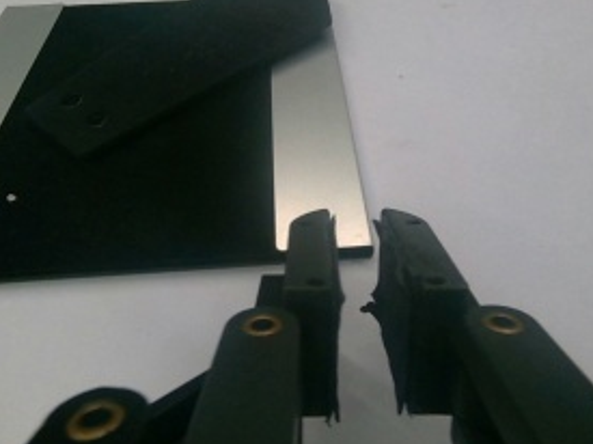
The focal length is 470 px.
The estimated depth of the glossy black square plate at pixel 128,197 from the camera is 6.4 in.
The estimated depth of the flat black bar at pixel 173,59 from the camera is 7.8 in.
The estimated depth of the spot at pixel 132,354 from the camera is 5.1 in.
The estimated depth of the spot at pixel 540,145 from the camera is 6.9 in.
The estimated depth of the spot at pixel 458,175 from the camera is 6.6 in.
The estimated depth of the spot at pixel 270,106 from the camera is 7.5 in.
